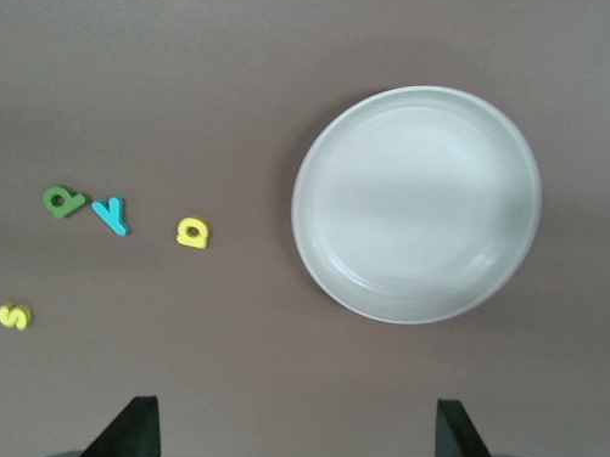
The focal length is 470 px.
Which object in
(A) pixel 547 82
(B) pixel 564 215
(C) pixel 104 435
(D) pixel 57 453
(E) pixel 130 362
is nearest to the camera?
(C) pixel 104 435

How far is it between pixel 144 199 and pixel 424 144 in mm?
237

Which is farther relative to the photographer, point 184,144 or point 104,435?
point 184,144

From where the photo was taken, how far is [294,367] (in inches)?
17.74

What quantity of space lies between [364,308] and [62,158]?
0.920 feet

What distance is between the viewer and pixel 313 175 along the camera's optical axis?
0.38 m

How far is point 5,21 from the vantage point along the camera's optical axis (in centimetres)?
36.8

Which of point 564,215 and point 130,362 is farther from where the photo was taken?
point 130,362

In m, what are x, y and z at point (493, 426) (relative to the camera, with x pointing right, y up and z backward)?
(0.193, -0.202, -0.464)

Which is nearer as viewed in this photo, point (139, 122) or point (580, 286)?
point (139, 122)

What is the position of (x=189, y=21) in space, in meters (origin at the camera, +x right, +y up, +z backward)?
(-0.087, 0.156, -0.362)

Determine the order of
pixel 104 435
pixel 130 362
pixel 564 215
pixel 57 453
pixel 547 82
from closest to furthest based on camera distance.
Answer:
pixel 104 435
pixel 547 82
pixel 564 215
pixel 130 362
pixel 57 453

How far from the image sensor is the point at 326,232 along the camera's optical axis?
40.0cm

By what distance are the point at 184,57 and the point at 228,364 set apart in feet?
0.90

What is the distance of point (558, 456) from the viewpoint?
472mm

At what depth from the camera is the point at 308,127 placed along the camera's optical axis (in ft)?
1.25

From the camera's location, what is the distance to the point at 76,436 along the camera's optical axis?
48.3 centimetres

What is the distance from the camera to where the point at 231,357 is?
45.0cm

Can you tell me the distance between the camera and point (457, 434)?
4.76 inches

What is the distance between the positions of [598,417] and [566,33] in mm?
373

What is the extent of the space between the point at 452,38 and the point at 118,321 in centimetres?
37.7

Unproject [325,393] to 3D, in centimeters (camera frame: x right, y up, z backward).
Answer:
(2.1, -16.2, -45.8)

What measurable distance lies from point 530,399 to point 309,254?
0.27 metres
